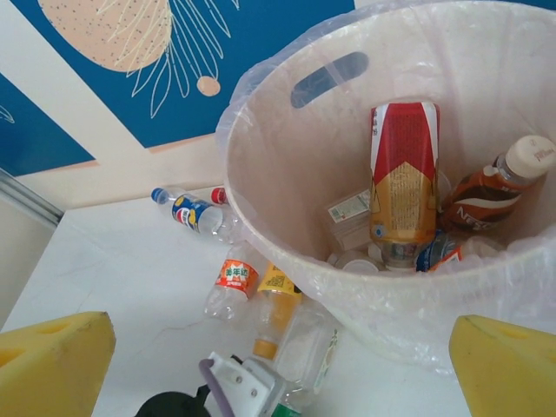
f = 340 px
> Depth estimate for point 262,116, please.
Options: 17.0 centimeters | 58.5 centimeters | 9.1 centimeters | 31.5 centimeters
31.5 centimeters
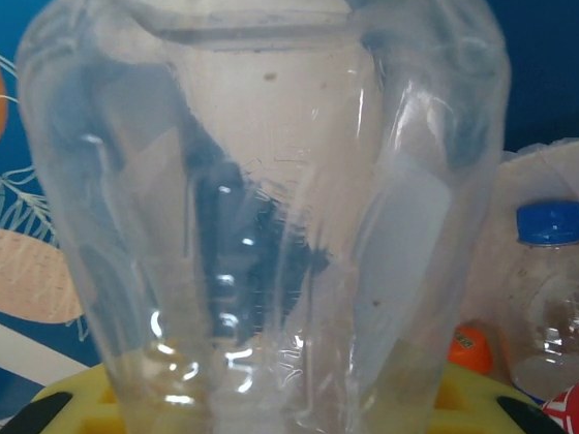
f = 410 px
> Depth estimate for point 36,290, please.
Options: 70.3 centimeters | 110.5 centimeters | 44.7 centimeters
44.7 centimeters
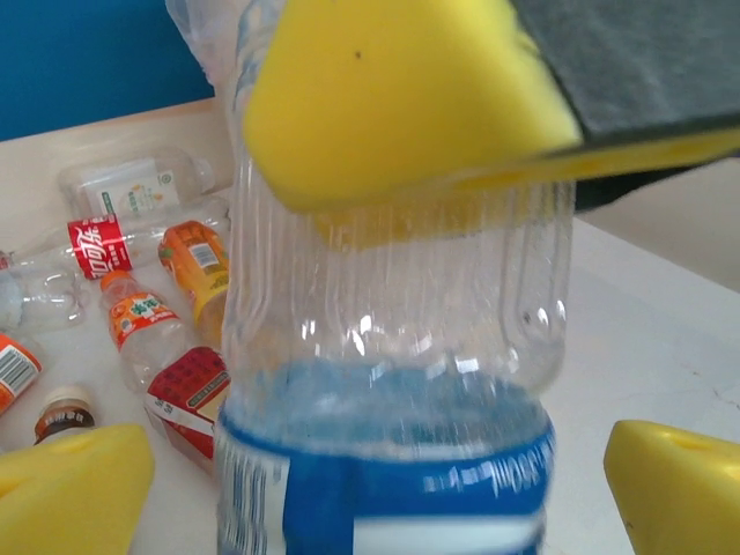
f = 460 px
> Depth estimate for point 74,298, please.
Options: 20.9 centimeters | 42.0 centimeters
42.0 centimeters
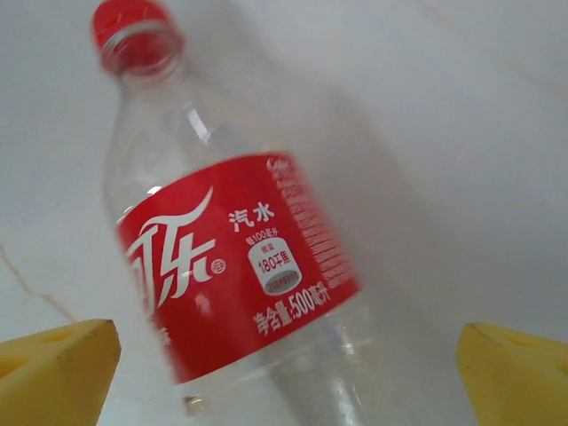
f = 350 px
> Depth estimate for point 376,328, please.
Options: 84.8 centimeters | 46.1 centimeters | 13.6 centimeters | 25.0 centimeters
13.6 centimeters
